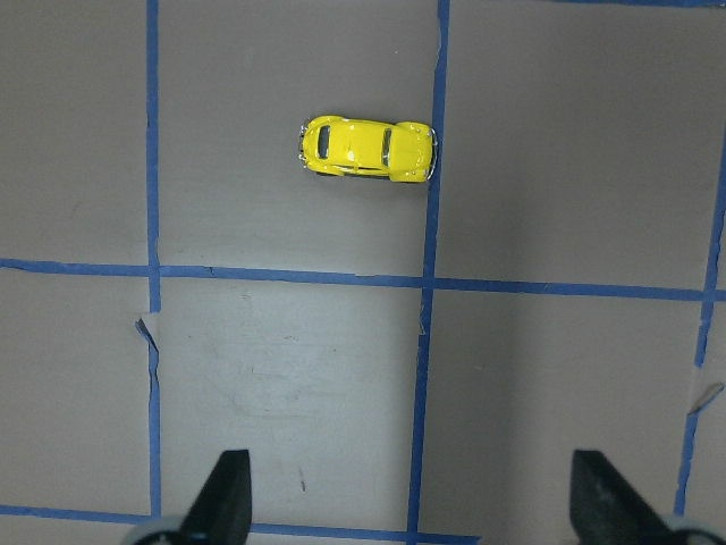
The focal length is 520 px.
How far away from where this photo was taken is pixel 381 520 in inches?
19.18

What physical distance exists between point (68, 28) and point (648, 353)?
56.6 cm

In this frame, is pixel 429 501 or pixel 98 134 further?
pixel 429 501

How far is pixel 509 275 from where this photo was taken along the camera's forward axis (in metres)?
0.453

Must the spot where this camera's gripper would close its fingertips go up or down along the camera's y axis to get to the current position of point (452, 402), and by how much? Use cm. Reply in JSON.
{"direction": "down", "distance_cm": 5.9}

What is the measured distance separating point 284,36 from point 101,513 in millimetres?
465

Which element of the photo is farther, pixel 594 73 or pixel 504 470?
pixel 504 470

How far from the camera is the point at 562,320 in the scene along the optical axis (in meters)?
0.457

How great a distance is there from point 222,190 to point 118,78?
0.125 meters

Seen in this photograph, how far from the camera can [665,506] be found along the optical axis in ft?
1.567

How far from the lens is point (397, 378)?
1.536 ft

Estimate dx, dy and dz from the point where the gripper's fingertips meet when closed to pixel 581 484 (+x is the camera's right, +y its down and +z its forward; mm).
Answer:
(44, -2, -22)

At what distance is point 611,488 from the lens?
123mm

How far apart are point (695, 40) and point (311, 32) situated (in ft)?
1.024

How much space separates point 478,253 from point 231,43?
0.886ft

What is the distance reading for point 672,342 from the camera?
1.498ft

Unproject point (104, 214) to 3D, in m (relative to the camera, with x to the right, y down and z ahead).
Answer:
(-0.228, -0.050, 0.455)

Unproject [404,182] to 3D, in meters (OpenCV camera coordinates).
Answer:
(0.031, -0.076, 0.444)

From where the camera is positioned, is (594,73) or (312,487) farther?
(312,487)

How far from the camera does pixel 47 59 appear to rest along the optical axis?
1.438 feet

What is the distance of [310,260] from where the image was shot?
0.456 metres

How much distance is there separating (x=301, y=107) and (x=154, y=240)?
17.1cm

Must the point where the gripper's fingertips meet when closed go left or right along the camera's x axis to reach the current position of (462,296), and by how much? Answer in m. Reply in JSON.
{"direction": "right", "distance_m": 0.070}

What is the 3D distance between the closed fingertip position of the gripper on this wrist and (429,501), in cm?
36.0

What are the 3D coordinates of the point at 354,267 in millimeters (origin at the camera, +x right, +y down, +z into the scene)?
(-12, -4, 456)
